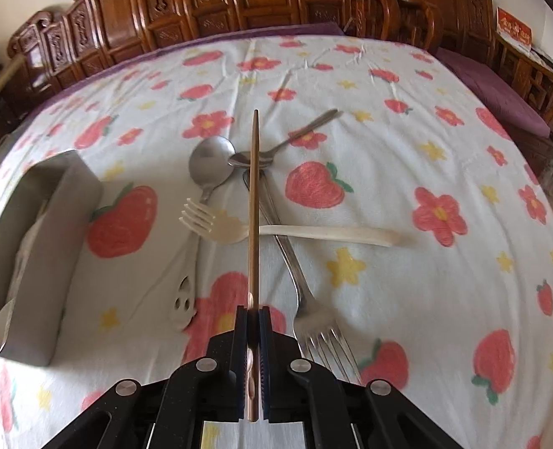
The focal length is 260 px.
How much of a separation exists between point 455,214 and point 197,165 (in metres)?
0.224

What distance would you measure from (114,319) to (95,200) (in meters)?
0.129

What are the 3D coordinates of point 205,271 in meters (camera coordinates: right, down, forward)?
(-0.047, 0.031, 0.166)

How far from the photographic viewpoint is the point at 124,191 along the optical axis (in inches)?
8.57

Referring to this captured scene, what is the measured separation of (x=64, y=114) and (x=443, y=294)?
28.21 inches

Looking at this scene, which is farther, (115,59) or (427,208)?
(115,59)

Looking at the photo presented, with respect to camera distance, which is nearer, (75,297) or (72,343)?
(72,343)

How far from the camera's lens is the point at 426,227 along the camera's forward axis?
0.174 m

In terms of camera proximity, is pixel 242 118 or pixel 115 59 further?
pixel 115 59

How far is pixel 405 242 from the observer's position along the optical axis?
168 millimetres

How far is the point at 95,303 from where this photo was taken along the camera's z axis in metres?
0.156

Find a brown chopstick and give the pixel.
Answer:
(255, 204)

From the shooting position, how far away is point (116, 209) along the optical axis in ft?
0.676

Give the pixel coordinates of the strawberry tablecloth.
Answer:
(421,158)

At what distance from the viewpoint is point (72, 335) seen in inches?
5.53

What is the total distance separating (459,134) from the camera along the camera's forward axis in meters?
0.239

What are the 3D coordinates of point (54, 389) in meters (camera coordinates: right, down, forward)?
(-0.175, 0.127, 0.113)

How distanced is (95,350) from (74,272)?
0.078m

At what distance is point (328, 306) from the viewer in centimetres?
14.8
